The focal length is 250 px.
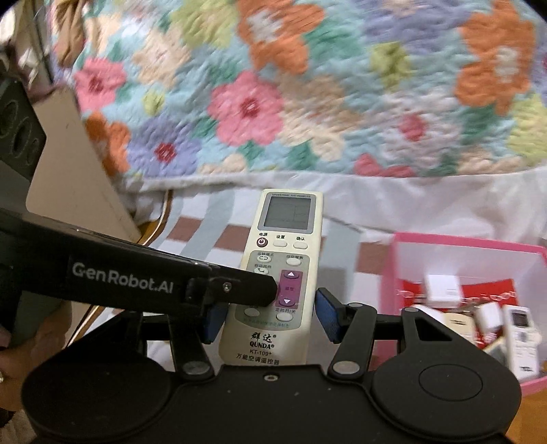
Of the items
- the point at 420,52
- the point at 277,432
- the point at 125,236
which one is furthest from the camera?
the point at 125,236

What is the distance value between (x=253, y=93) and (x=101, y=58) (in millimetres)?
376

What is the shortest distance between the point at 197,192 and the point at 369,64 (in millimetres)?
444

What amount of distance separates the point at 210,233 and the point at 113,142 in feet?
0.983

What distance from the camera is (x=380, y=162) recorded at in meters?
0.367

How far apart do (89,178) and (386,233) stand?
57.6 centimetres

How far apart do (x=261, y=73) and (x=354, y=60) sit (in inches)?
7.06

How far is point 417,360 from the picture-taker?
5.4 cm

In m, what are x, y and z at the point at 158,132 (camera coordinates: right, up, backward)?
(-0.227, 0.217, -0.456)

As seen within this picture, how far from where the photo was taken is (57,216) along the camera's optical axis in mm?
343

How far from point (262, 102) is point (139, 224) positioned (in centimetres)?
42.1

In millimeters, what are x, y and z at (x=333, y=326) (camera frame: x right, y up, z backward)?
(28, -39, -107)

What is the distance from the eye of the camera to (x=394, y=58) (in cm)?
23.0

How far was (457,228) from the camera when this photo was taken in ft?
1.209

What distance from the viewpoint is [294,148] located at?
44.1 cm

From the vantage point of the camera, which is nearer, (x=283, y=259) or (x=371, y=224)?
(x=283, y=259)

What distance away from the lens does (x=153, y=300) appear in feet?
0.243

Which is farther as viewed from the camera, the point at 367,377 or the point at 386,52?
the point at 386,52

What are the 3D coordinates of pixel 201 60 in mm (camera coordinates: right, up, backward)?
(-131, 341, -388)

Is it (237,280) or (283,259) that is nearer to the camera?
(237,280)

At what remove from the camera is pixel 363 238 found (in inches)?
17.54

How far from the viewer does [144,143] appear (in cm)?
46.4

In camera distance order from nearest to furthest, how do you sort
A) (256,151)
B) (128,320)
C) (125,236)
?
(128,320) → (256,151) → (125,236)
